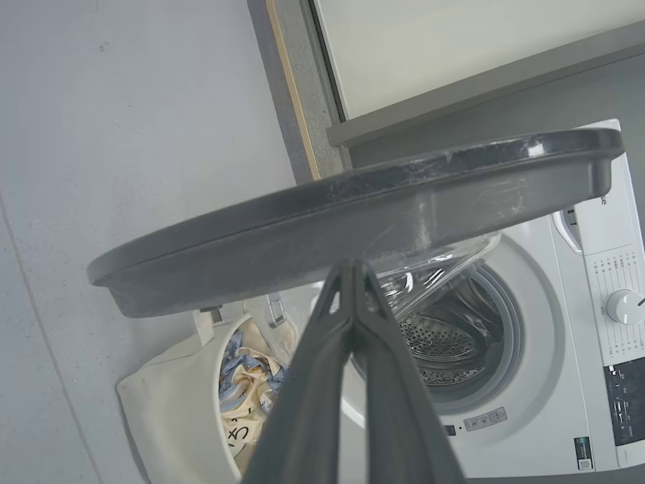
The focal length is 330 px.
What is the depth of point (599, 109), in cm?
121.1
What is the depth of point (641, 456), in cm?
51.7
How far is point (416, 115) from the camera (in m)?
1.320
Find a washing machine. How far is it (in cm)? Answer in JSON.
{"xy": [520, 300], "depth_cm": 55.9}
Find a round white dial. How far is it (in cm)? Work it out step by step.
Location: (627, 304)
Edge pixels: (621, 323), (632, 291)
Apparent size = sqrt((632 - 621)**2 + (323 - 291)**2) = 34 px
True size ~ 5.2 cm
Distance = focal length * true size / apparent size = 330 * 5.2 / 34 = 50.5 cm
